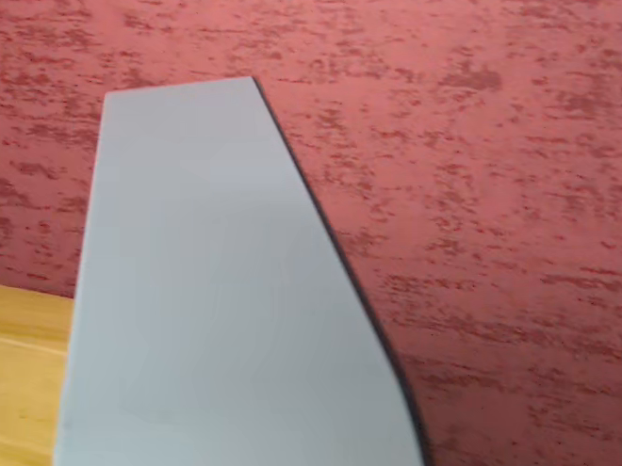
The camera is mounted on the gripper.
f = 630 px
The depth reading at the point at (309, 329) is 8cm.
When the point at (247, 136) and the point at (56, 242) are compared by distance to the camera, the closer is the point at (247, 136).
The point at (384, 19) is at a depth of 48cm.
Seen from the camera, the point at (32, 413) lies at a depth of 32cm.
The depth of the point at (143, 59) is 54cm.
